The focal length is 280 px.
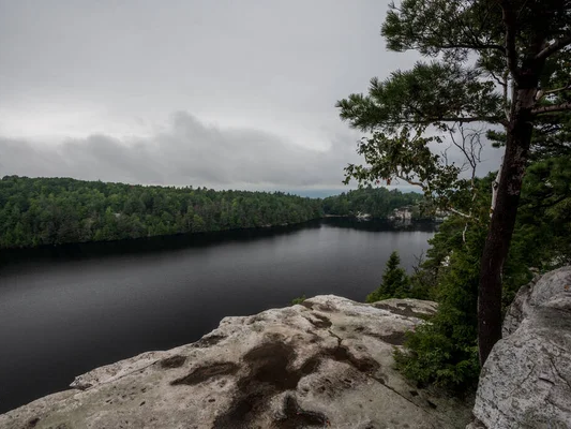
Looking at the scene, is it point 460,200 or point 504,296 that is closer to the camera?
point 460,200

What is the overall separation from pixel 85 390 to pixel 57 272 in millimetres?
52980

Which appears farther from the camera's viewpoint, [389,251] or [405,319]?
[389,251]

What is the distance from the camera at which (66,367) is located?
22.9 meters

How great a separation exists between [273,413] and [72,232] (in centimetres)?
9009

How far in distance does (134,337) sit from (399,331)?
2625cm

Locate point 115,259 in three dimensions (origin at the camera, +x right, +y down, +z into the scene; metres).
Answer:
(-36.52, 9.55, 59.30)

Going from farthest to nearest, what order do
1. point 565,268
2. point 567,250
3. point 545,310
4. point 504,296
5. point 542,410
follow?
point 567,250
point 504,296
point 565,268
point 545,310
point 542,410

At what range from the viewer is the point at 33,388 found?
20.3 meters

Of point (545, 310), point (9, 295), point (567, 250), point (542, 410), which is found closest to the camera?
point (542, 410)

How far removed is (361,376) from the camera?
8912 millimetres

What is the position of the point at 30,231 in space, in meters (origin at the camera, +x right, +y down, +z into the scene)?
(-68.25, 4.48, 73.25)

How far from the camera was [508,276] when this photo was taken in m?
8.15

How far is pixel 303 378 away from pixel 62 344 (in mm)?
28955

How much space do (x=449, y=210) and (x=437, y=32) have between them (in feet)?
13.6

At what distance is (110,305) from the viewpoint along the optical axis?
1420 inches

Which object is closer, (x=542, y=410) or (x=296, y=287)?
(x=542, y=410)

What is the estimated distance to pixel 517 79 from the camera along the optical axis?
5299 mm

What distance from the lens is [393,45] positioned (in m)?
6.41

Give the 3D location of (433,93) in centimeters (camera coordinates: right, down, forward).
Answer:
(351, -287, 688)

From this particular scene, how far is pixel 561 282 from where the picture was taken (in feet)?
19.7

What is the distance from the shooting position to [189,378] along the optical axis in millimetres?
9398

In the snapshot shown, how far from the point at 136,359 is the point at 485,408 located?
59.3 feet
